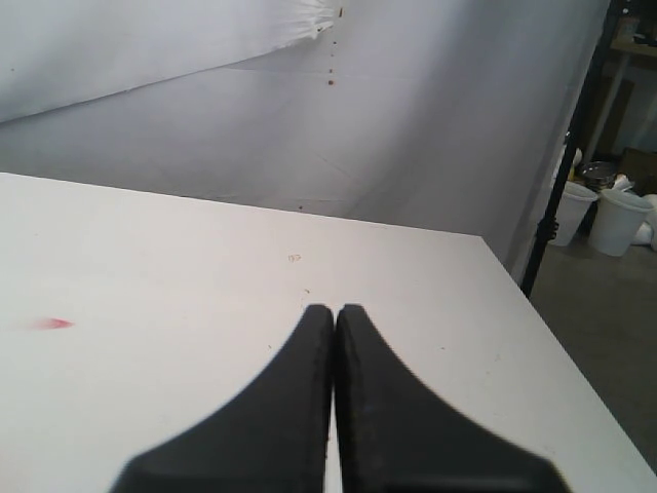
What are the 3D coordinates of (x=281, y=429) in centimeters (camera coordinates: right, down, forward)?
(-0.6, 2.6, 6.5)

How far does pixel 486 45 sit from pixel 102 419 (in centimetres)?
86.0

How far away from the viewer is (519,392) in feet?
1.476

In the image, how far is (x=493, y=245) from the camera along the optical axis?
1104 millimetres

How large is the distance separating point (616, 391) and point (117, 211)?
1660 millimetres

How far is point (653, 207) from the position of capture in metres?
2.763

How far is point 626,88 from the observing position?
3457 mm

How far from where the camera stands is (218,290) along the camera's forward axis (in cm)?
51.0

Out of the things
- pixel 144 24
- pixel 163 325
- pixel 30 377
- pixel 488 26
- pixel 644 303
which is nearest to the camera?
pixel 30 377

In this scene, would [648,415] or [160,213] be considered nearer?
[160,213]

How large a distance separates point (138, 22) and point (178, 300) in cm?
58.3

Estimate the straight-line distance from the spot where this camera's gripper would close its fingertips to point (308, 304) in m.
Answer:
0.397

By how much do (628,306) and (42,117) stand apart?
2.283 meters

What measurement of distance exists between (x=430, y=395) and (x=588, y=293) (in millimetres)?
2475

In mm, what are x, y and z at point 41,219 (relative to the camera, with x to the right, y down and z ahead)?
(-322, -8, 575)

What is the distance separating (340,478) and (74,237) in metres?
0.385

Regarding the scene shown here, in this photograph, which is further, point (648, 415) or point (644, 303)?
point (644, 303)

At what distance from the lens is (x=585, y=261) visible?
2581mm

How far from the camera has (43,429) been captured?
329mm

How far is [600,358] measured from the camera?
1800 mm

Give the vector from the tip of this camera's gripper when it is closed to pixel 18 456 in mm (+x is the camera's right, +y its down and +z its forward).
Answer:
(-189, 106, 189)

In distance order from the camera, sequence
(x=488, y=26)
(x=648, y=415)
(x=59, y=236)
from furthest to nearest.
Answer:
(x=648, y=415), (x=488, y=26), (x=59, y=236)

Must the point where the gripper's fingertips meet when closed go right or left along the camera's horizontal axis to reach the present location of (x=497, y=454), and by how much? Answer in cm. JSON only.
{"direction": "right", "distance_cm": 1.8}

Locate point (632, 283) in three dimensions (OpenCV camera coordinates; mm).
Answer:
(1445, 273, 2420)

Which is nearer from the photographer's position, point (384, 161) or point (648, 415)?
point (384, 161)

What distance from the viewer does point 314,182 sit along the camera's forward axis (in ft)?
3.299

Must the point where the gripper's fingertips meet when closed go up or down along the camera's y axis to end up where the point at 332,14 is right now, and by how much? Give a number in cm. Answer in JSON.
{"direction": "up", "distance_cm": 39.3}
